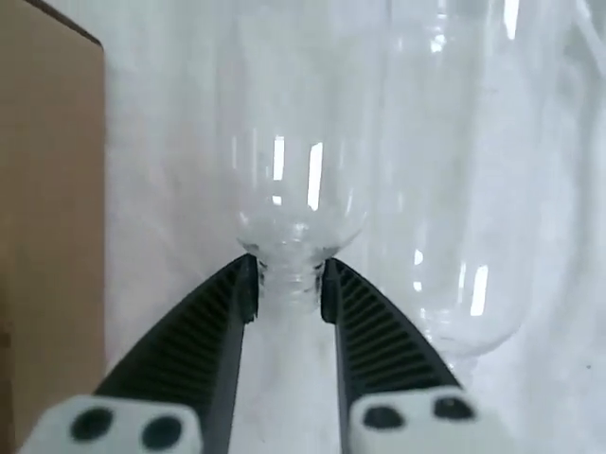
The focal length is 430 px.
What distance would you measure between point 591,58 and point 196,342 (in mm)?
147

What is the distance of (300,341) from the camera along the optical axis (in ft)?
0.48

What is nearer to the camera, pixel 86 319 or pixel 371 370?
pixel 371 370

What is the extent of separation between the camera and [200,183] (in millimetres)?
146

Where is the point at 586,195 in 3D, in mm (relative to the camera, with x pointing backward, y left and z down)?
(-139, -89, -10)

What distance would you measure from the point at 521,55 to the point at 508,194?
45 mm

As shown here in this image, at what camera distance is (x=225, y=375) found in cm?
9.4

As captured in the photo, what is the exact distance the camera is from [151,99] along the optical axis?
0.14 m

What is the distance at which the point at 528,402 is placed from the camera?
146 mm

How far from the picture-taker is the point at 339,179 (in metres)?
0.14

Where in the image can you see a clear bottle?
(294,161)

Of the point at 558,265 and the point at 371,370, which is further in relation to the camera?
the point at 558,265

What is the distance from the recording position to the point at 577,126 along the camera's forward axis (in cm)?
13.9

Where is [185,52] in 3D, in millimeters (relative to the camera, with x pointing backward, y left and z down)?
(-142, 42, -58)

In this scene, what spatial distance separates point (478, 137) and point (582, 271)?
56 millimetres

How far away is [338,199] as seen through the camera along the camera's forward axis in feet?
0.47

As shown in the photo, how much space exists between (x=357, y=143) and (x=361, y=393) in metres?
0.08
